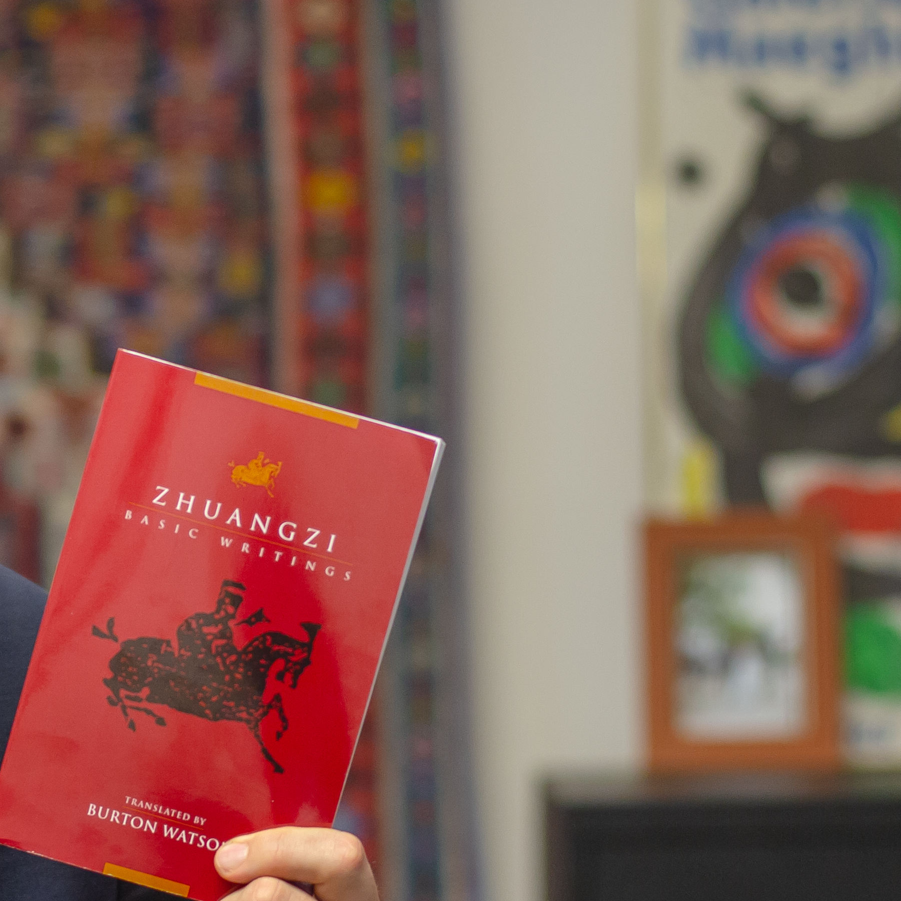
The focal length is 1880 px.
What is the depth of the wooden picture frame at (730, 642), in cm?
250.0
